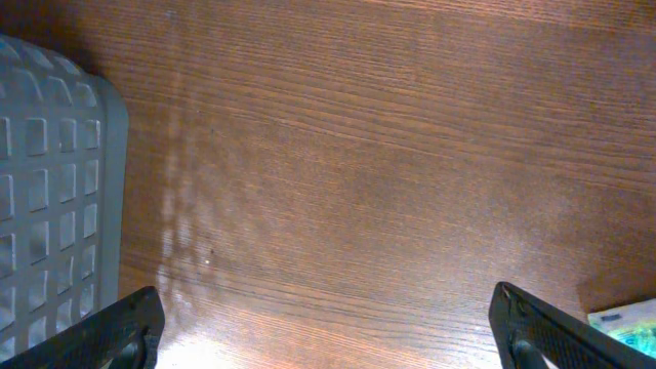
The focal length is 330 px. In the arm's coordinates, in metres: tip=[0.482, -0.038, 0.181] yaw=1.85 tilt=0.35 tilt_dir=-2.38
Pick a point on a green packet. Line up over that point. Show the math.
Green packet: at (627, 322)
Going straight down, the gripper lands at: (365, 192)
Offset right in the image ≈ 0.211 m
Offset up in the image ≈ -0.096 m
Image right, in the arm's axes = (cos(yaw), sin(yaw)) = (cos(1.85), sin(1.85)) = (-0.276, 0.961)
Image up, in the arm's axes = (-sin(yaw), cos(yaw)) = (-0.961, -0.276)
Move = offset right × image right + offset up × image up = 0.211 × (-0.276, 0.961) + (-0.096) × (-0.961, -0.276) = (0.034, 0.229) m
New position = tip + move = (0.482, -0.038) + (0.034, 0.229) = (0.516, 0.191) m
Distance to move = √(0.034² + 0.229²) = 0.232 m
Lined up to begin with (within 0.02 m)? 0.232 ≥ 0.02, so no
